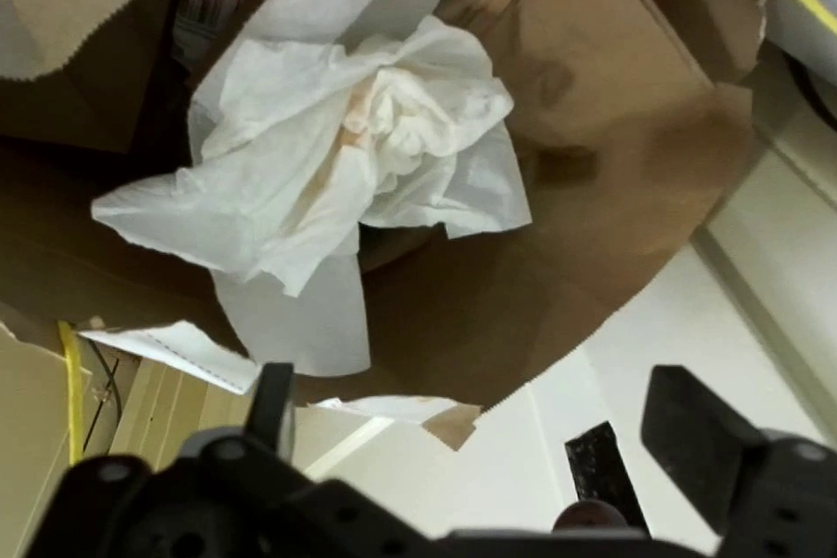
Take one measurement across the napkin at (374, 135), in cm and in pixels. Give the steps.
Actual size ≈ 14.4 cm
Edges: (223, 309), (466, 31)
Apparent size = √((466 - 223)² + (309 - 31)²) = 369 px
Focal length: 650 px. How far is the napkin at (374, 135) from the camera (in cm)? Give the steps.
Distance = focal length × actual size / apparent size = 650 × 14.4 / 369 = 25.4 cm
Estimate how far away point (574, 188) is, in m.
0.36
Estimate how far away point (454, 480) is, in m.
0.59
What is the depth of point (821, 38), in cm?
31.1
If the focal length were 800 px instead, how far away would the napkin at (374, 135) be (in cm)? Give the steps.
Distance = focal length × actual size / apparent size = 800 × 14.4 / 369 = 31.2 cm
